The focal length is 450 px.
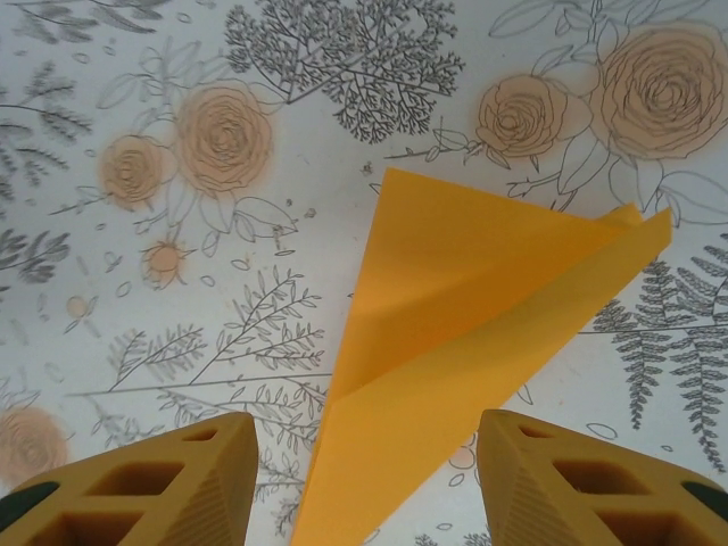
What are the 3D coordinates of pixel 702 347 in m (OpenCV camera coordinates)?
(0.107, 0.024, 0.140)

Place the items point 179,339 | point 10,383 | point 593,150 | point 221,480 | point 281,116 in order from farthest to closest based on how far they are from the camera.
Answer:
point 10,383, point 179,339, point 281,116, point 593,150, point 221,480

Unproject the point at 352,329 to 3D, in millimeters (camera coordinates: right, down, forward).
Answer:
(-5, 21, 162)

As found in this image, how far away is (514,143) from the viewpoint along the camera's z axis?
146 millimetres

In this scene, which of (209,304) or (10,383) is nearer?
(209,304)

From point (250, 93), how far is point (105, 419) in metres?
0.152

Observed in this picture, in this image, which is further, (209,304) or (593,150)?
(209,304)

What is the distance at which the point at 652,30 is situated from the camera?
0.438ft

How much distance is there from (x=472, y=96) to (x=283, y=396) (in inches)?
5.07

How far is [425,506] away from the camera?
0.167 meters

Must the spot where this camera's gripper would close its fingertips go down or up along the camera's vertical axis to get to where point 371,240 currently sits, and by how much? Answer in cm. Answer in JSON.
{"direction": "up", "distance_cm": 4.5}

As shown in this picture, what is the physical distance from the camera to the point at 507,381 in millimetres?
143

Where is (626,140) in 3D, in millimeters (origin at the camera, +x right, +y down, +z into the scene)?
(81, -41, 138)

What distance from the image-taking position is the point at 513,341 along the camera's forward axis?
5.40 inches

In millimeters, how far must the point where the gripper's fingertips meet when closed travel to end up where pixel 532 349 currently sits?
69

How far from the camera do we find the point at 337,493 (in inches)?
6.36

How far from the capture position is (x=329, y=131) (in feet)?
0.521

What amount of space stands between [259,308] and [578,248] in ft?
0.376

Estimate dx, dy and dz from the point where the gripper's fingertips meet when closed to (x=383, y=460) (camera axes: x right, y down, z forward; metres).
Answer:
(0.006, 0.031, 0.062)

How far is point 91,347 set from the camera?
193 mm

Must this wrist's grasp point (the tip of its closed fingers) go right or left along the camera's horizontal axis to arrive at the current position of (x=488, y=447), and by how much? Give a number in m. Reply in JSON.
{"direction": "right", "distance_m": 0.024}

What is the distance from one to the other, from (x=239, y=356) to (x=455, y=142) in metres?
0.114

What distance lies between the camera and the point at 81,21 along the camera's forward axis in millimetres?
175

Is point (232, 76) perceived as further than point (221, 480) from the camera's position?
Yes

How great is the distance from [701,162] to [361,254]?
0.110 metres

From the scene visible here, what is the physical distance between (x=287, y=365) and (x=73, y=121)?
0.436 feet

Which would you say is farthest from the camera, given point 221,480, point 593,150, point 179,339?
point 179,339
